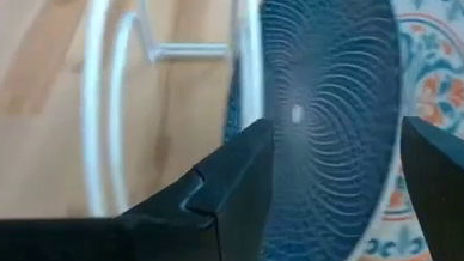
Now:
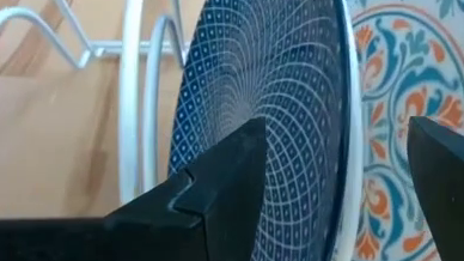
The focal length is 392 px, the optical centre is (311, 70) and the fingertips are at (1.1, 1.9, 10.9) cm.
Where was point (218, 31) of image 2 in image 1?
[270, 34]
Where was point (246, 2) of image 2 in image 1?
[297, 12]
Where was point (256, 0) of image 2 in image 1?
[307, 10]
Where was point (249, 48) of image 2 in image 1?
[300, 47]
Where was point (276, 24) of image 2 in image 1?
[326, 28]
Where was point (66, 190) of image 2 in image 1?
[137, 166]
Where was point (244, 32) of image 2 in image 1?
[295, 35]
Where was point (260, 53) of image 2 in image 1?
[310, 51]
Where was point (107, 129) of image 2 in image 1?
[168, 116]
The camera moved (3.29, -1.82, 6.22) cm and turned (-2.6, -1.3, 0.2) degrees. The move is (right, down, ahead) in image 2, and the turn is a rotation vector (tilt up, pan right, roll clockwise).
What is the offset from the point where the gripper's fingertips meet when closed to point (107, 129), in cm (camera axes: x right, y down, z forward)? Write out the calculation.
Same point in image 1: (168, 116)
Lens distortion: small
Corrected for the turn = (168, 116) rotated by (2.6, 1.3, -0.2) degrees = (179, 98)
Disparity in x = 179 - 107 = 72 px
Pixels from centre = 179 - 311 = -132 px
Depth = (focal length * move right - pixels from centre * move ahead) / disparity = (392 * 3.29 - (-132) * 6.22) / 72 = (1289.68 - (-821.04)) / 72 = 2110.72 / 72 = 29.3 cm
Right of the camera ~ -15.4 cm
Down from the camera ~ 4.5 cm
Offset = (right, down, depth) - fingertips = (-15.4, 4.5, 29.3) - (1.1, 1.9, 10.9) = (-16.5, 2.6, 18.4) cm
Between the fingers? no
